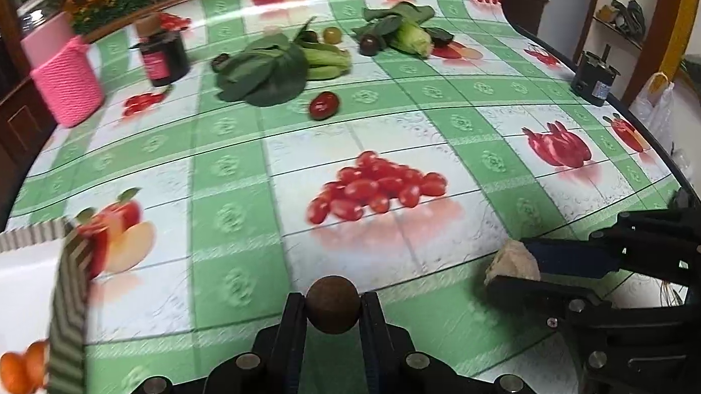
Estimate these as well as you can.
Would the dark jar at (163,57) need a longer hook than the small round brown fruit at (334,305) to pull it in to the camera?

yes

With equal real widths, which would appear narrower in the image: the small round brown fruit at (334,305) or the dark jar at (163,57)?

the dark jar

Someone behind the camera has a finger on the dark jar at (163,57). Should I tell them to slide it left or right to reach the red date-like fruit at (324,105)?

right

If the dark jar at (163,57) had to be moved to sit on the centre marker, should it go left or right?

right

